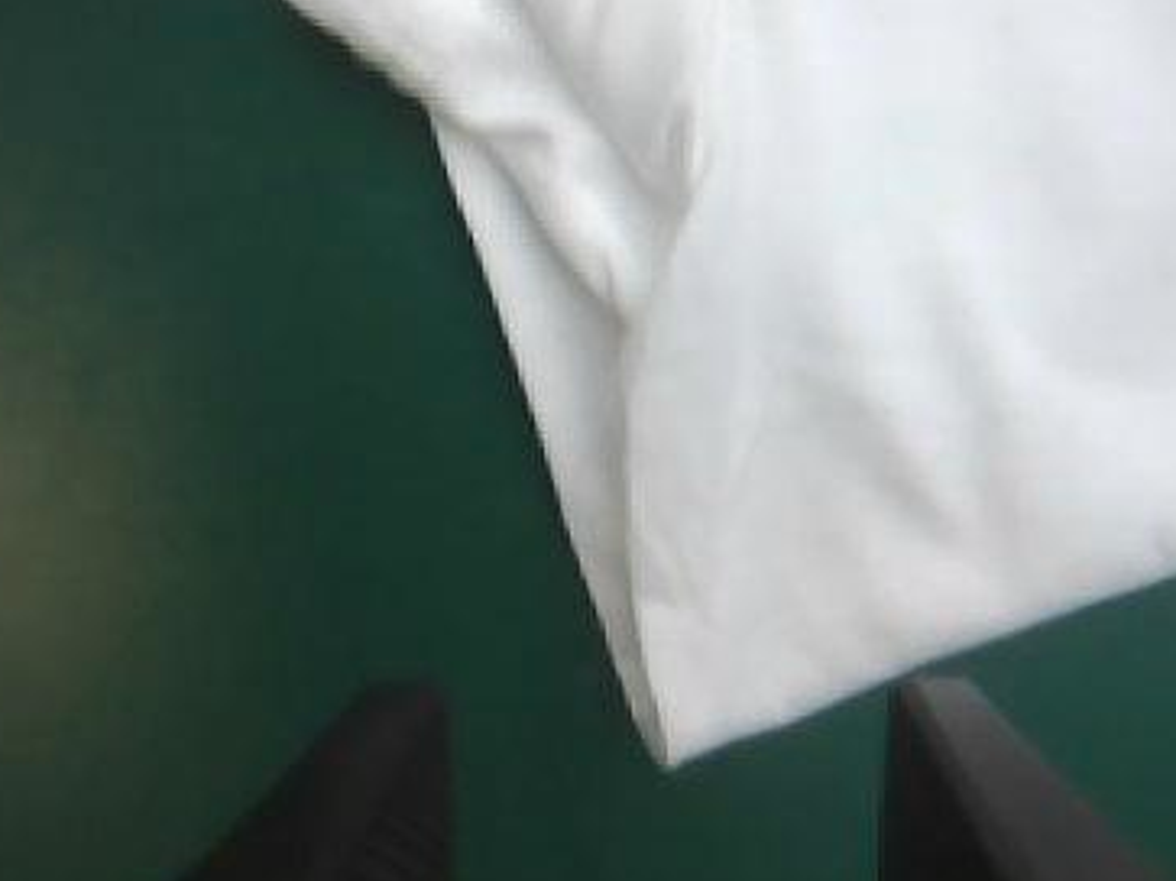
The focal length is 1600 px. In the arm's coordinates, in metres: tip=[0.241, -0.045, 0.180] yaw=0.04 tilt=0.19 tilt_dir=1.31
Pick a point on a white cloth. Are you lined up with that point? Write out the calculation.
White cloth: at (1060, 137)
Where the gripper would land: (635, 492)
Error right in the image ≈ 0.056 m
Error up in the image ≈ 0.045 m
Image right, in the arm's axes = (cos(yaw), sin(yaw)) = (cos(0.04), sin(0.04)) = (0.999, 0.040)
Image up, in the arm's axes = (-sin(yaw), cos(yaw)) = (-0.040, 0.999)
Move = error right × image right + error up × image up = 0.056 × (0.999, 0.040) + 0.045 × (-0.040, 0.999) = (0.054, 0.047) m
Goal = tip + move = (0.241, -0.045) + (0.054, 0.047) = (0.295, 0.002) m
Distance to move = √(0.054² + 0.047²) = 0.072 m
Lined up (within 0.02 m)? 0.072 ≥ 0.02, so no
